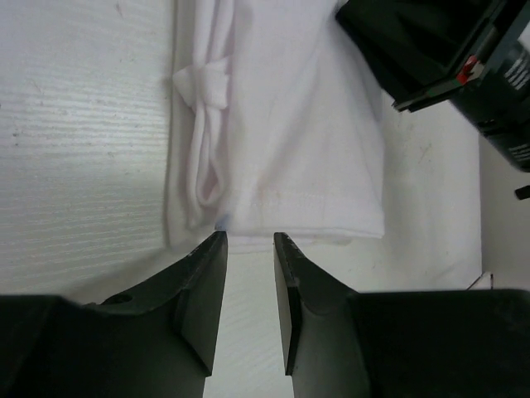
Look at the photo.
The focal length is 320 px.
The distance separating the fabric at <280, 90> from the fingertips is eight centimetres.
